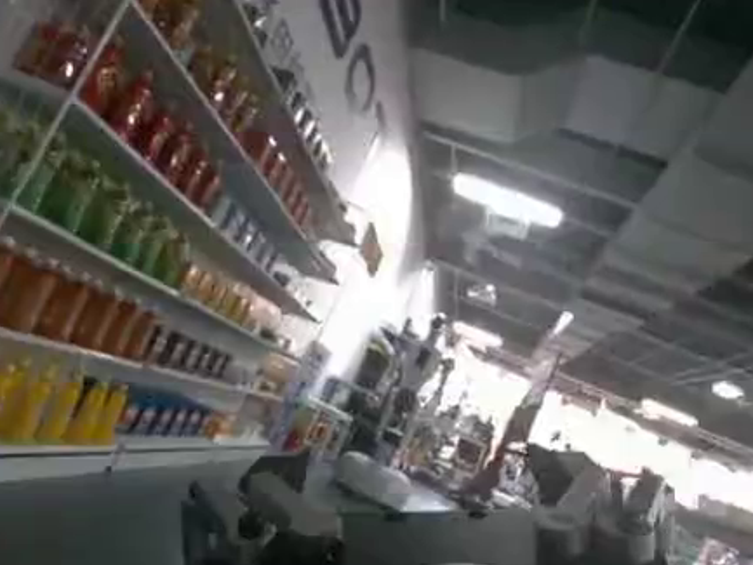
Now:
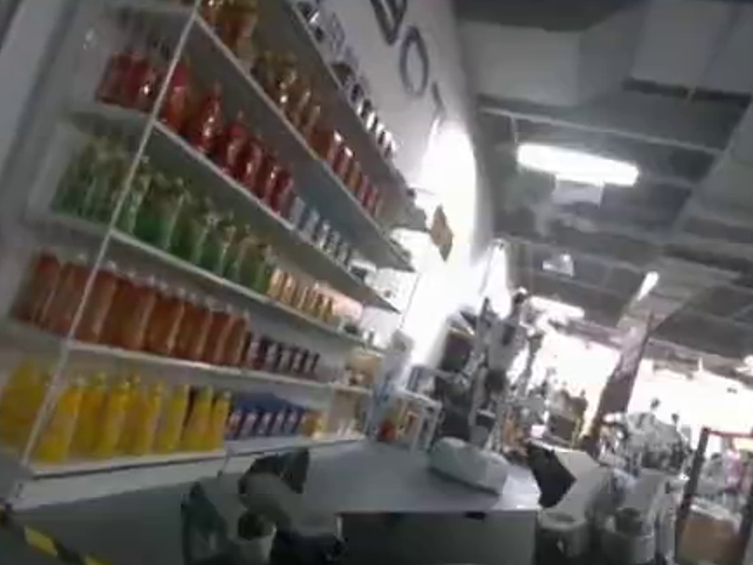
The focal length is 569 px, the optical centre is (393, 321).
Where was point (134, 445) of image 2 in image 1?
[13, 433]
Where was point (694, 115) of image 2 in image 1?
[617, 170]
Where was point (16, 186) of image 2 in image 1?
out of view
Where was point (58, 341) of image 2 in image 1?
out of view
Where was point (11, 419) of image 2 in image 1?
out of view
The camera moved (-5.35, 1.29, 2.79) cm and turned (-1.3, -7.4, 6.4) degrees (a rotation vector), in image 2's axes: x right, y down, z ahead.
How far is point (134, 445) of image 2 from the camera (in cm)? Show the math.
In image 1: (13, 433)
Lens distortion: small
With the camera's turn undone = (13, 433) rotated by (1.3, 7.4, -6.4) degrees = (125, 447)
Parallax in x = 125 - 134 = -9 px, too small to triangulate
Estimated depth ≈ 187.3 cm
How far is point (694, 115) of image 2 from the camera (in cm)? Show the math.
In image 1: (617, 170)
Lens distortion: small
With the camera's turn undone = (617, 170) rotated by (1.3, 7.4, -6.4) degrees = (688, 116)
Parallax in x = 688 - 694 = -6 px, too small to triangulate
Estimated depth ≈ 414.0 cm
